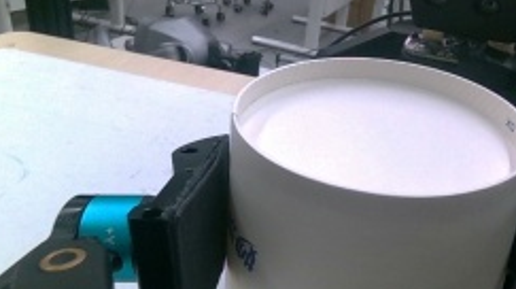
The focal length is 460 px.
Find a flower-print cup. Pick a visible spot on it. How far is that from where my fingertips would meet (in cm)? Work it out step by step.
Where the fingertips would meet: at (360, 195), depth ≈ 11.4 cm
Flower-print cup: at (381, 149), depth ≈ 8.7 cm
Ahead = object depth - fingertip depth = 8.7 - 11.4 = -2.7 cm
Right of the fingertips ≈ 0.2 cm
Down from the fingertips ≈ -1.0 cm
Straight-line distance = √(ahead² + right² + down²) = √((-2.7)² + 0.2² + (-1.0)²) = 2.9 cm
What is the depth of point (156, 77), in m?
0.530
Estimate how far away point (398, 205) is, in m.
0.072
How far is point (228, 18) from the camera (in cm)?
327.0
